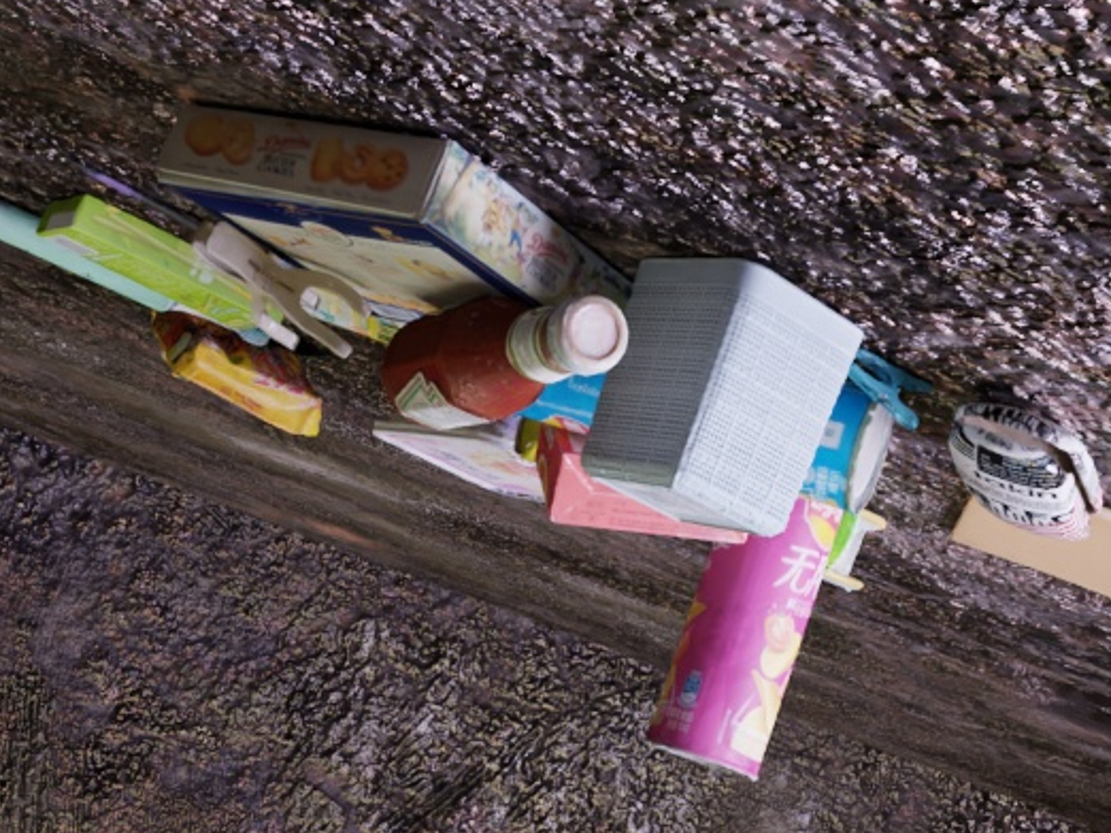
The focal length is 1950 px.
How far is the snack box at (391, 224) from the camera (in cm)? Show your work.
Endpoints: (159, 158), (627, 296)
Actual span ≈ 24.6 cm
Apparent span = √((627 − 159)² + (296 − 158)²) = 488 px
Distance from the camera = focal length × actual span / apparent span = 1950 × 24.6 / 488 = 98.3 cm
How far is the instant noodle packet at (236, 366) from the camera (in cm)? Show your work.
Endpoints: (151, 321), (322, 411)
Actual span ≈ 14.8 cm
Apparent span = √((322 − 151)² + (411 − 321)²) = 193 px
Distance from the camera = focal length × actual span / apparent span = 1950 × 14.8 / 193 = 149.5 cm
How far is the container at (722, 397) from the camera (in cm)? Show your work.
Endpoints: (767, 267), (665, 515)
Actual span ≈ 12.9 cm
Apparent span = √((767 − 665)² + (515 − 267)²) = 268 px
Distance from the camera = focal length × actual span / apparent span = 1950 × 12.9 / 268 = 93.9 cm
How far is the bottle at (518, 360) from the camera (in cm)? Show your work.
Endpoints: (384, 393), (625, 314)
Actual span ≈ 11.9 cm
Apparent span = √((625 − 384)² + (393 − 314)²) = 254 px
Distance from the camera = focal length × actual span / apparent span = 1950 × 11.9 / 254 = 91.4 cm
